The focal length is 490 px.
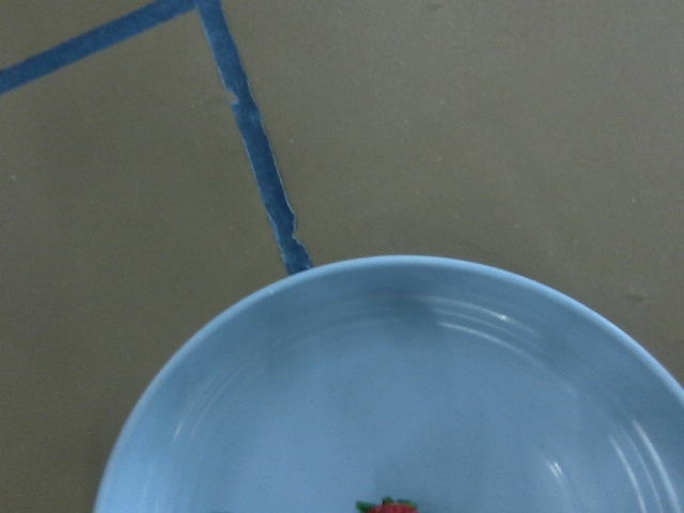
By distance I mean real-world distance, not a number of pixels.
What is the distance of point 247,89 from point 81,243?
0.088m

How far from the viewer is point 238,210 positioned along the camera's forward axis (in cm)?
18.6

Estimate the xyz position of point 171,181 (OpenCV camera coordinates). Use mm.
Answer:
(-66, -28, 190)

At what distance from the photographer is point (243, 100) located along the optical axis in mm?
189

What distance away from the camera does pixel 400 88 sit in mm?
182

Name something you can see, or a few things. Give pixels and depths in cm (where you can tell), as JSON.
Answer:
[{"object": "plate", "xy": [321, 373], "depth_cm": 17.1}, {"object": "strawberry", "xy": [388, 506]}]

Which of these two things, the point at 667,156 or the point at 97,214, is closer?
the point at 667,156

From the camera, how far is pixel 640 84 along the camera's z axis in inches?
6.78

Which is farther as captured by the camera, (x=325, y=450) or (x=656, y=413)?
(x=325, y=450)

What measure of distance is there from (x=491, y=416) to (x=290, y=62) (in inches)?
5.77

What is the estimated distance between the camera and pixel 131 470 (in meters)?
0.161

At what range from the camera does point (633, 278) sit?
16.6 cm

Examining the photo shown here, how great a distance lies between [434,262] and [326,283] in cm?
3.4

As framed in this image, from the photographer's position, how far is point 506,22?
17.9 cm

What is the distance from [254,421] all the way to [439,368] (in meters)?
0.067

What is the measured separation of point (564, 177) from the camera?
0.172 meters

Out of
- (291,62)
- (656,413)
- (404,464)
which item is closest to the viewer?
(656,413)

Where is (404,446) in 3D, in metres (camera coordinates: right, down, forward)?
(0.021, 0.065, 0.168)
